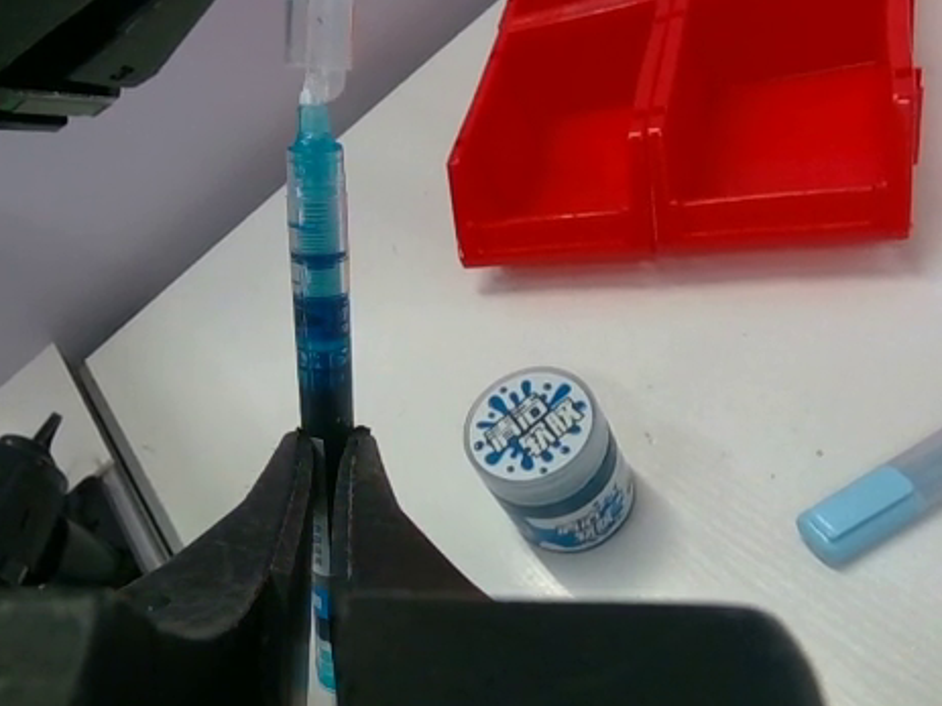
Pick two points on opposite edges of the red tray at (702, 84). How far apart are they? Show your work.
Real span ~ 23.9 cm
Edges: (482, 79), (910, 48)
Span in pixels = sqrt((910 - 482)**2 + (79 - 48)**2) = 429 px
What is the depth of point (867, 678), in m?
0.303
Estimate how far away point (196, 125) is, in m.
0.704
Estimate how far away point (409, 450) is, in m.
0.475
